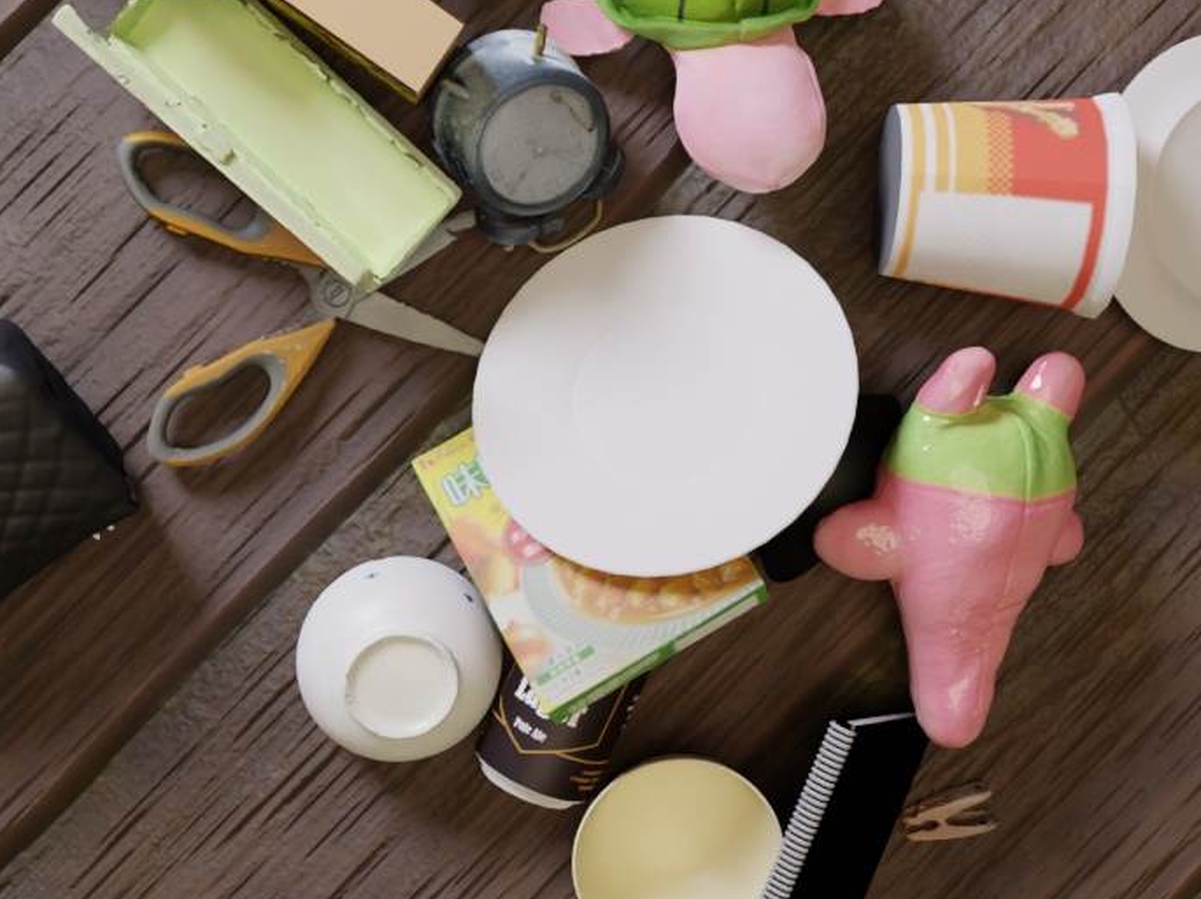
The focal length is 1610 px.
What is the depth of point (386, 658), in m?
0.853
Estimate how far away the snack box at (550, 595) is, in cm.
86.6
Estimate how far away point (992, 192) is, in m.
0.833
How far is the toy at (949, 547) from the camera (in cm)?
92.9
